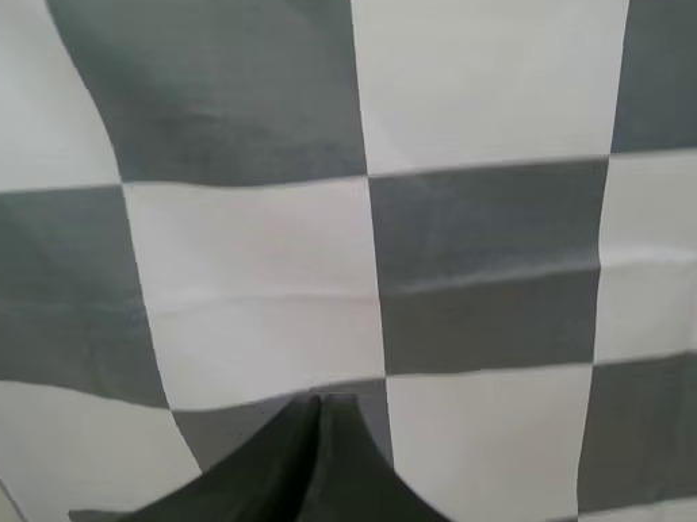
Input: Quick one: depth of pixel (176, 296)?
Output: 35.8 centimeters
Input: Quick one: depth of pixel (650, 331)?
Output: 37.8 centimeters
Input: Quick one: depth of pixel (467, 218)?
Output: 34.6 centimeters
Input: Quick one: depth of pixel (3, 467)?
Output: 46.7 centimeters
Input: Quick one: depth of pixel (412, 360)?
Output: 38.6 centimeters
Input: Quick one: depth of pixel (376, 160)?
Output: 33.1 centimeters
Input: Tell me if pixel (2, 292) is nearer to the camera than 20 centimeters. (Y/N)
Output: N
